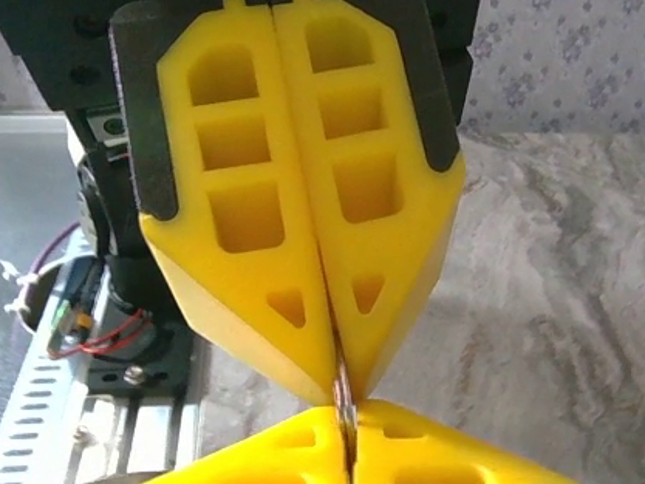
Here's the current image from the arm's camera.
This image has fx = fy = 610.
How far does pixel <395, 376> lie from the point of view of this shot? 0.452 meters
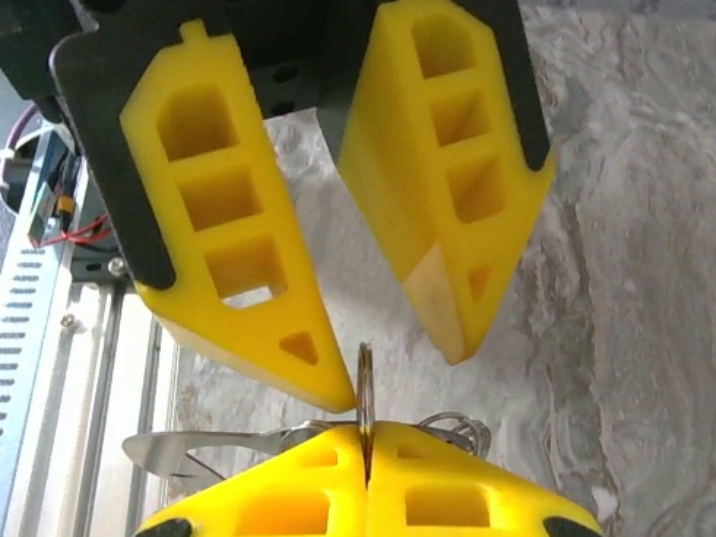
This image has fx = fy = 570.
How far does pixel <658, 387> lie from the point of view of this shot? 0.440 meters
